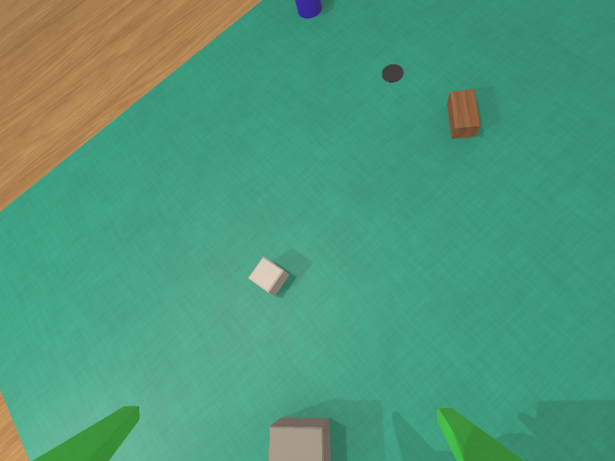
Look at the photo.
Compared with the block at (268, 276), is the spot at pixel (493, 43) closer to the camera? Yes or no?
no
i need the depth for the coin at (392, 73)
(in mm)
The coin at (392, 73) sits 423mm from the camera.
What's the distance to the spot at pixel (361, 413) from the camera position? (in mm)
The camera sees the spot at pixel (361, 413) at a depth of 325mm.
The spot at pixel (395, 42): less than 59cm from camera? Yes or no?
yes
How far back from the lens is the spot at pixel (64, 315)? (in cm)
Along the camera's viewing axis, the spot at pixel (64, 315) is 40.7cm out.
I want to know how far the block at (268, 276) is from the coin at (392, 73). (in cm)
The vector from the block at (268, 276) to the coin at (392, 73) has a length of 27.0cm.
